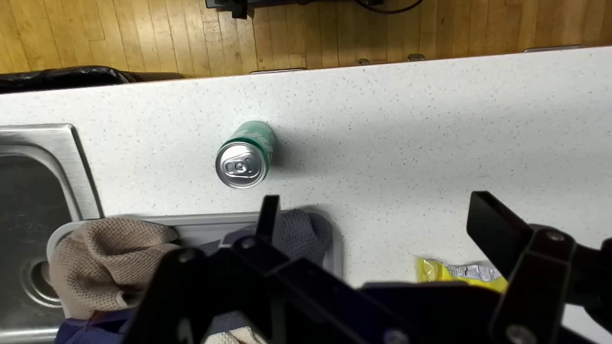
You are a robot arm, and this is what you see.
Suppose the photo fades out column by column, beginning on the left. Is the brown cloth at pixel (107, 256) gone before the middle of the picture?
Yes.
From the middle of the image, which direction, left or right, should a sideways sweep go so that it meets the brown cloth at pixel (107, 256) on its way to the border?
Left.
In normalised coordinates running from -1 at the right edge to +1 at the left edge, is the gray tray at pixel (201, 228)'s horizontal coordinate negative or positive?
Positive.
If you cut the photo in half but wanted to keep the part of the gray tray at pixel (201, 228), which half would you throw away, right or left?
Right.
